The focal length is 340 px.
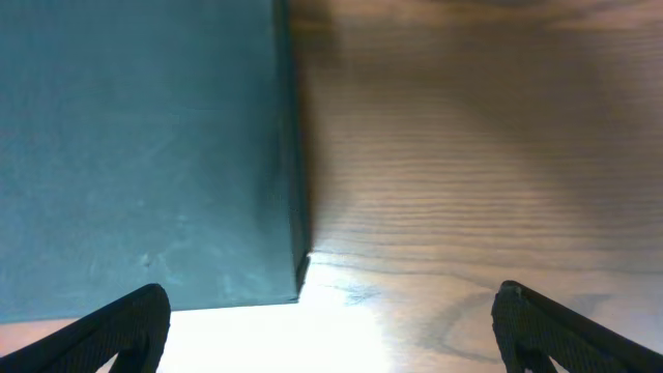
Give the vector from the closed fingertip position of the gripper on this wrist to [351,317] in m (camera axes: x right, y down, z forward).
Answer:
(0.016, 0.058, 0.139)

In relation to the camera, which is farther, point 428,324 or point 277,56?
point 428,324

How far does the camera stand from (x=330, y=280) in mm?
233

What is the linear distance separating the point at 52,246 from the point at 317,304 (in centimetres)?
15.4

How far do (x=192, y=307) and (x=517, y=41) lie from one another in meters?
0.25

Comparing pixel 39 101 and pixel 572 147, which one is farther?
pixel 572 147

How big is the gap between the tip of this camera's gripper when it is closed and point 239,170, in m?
0.08

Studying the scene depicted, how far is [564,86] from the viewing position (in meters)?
0.22

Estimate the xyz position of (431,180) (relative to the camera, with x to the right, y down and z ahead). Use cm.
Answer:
(7.0, -0.3, 22.8)

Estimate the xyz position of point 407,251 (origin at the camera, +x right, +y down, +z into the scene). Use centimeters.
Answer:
(5.4, 4.6, 23.1)

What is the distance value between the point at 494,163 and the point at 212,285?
191 mm

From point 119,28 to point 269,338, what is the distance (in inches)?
8.01

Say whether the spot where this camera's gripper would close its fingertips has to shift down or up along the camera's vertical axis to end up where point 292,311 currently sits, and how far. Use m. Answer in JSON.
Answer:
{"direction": "down", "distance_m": 0.053}

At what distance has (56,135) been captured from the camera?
0.15 m

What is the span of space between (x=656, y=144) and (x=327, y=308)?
248 millimetres

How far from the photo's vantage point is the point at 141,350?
85 millimetres

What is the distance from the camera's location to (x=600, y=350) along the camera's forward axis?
0.06 m

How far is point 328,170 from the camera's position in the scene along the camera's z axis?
22.9 centimetres

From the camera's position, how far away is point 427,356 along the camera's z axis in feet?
0.77

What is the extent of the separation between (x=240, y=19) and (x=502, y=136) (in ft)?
0.59

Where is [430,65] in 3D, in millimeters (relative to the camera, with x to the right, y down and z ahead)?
(68, -80, 224)

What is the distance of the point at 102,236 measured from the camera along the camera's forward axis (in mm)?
148

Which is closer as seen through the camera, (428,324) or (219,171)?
(219,171)

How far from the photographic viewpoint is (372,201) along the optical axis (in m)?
0.23

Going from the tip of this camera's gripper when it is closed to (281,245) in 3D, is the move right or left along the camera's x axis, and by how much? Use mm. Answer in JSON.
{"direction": "left", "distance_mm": 21}
